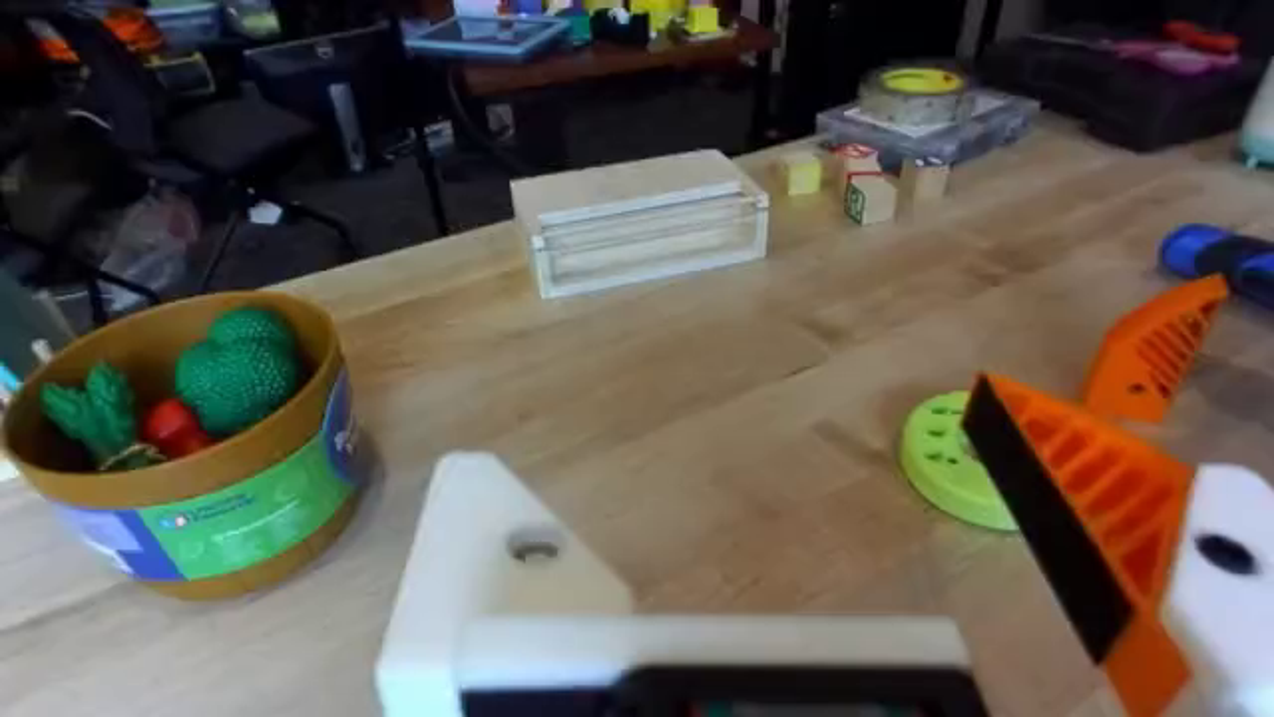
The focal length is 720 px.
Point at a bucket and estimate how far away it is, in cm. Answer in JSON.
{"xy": [210, 524], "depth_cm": 30.6}
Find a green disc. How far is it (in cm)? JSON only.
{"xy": [944, 469], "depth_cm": 36.7}
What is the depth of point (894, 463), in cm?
39.8
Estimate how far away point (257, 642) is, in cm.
32.9
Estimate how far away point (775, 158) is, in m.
0.74
